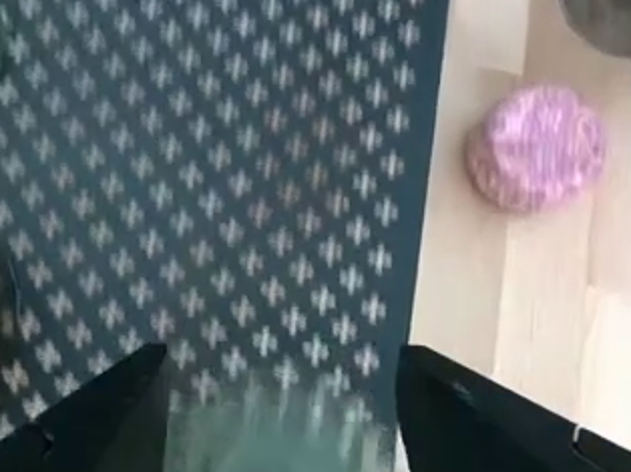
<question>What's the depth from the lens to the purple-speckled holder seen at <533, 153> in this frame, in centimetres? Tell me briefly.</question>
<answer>Approximately 32.3 cm.</answer>
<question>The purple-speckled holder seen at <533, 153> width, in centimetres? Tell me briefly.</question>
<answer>Best guess: 6.6 cm.</answer>
